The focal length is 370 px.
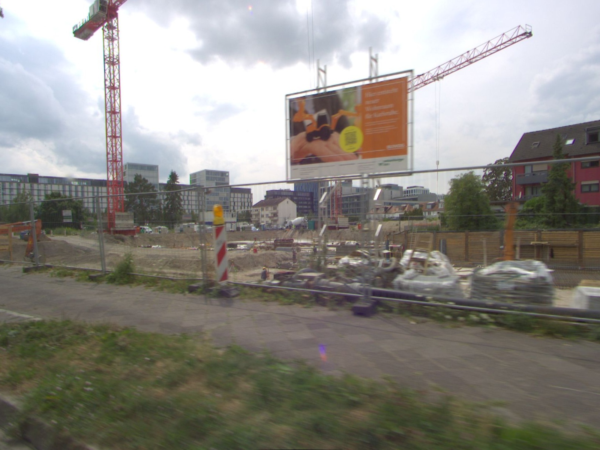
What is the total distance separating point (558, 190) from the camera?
3417cm

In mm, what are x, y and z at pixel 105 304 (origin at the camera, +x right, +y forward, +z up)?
(-3299, 6186, -1292)

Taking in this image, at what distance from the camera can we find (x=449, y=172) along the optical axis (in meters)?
4.76

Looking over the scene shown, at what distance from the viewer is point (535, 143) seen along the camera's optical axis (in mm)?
50511

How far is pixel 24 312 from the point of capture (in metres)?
5.81

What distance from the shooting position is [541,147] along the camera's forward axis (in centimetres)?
4919

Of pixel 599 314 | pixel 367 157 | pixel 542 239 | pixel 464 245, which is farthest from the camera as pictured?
pixel 464 245

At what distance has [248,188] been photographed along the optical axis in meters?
6.70

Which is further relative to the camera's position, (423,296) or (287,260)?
(287,260)

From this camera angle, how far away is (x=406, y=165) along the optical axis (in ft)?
25.8

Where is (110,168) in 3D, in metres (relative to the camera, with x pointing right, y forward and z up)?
(-36.86, 71.39, 10.44)

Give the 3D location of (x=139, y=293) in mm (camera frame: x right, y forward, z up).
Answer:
(-3125, 7118, -1286)

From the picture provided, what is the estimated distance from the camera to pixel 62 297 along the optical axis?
6926 millimetres

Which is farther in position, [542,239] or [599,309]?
[542,239]

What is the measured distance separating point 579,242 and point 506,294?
3389cm

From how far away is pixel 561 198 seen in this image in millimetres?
33446

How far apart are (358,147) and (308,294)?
3.73m

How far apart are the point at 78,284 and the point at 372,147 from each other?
290 inches

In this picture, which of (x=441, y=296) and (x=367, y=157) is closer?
(x=441, y=296)

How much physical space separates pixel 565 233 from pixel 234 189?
35.4 m

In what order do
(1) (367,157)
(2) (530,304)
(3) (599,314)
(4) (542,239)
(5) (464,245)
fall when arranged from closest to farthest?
(3) (599,314) < (2) (530,304) < (1) (367,157) < (4) (542,239) < (5) (464,245)

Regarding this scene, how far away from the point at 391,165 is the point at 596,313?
4327 mm

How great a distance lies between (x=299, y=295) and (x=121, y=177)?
246ft
